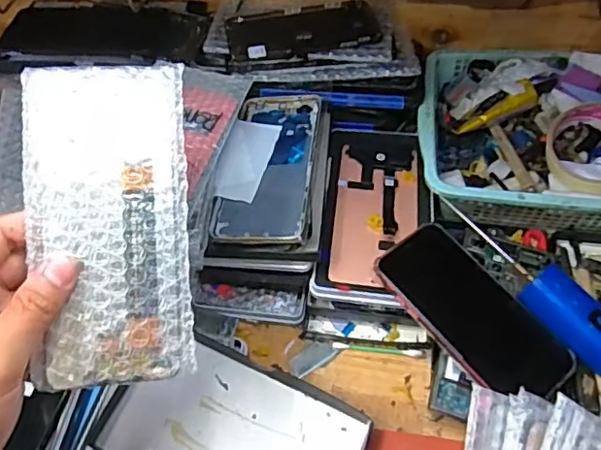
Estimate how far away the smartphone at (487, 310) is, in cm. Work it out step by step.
Opposite edges: (398, 242), (552, 396)
Physical span parallel to the image plane ≈ 16.8 cm
Apparent span = sqrt((552 - 398)^2 + (396 - 242)^2) = 218 px
Focal length ≈ 580 px
Distance from the camera = focal length * physical span / apparent span = 580 * 16.8 / 218 = 44.7 cm
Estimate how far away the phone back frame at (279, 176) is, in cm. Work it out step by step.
Opposite edges: (275, 96), (257, 244)
Physical span parallel to the image plane ≈ 13.0 cm
Apparent span = sqrt((275 - 257)^2 + (244 - 96)^2) = 149 px
Distance from the camera = focal length * physical span / apparent span = 580 * 13.0 / 149 = 50.6 cm
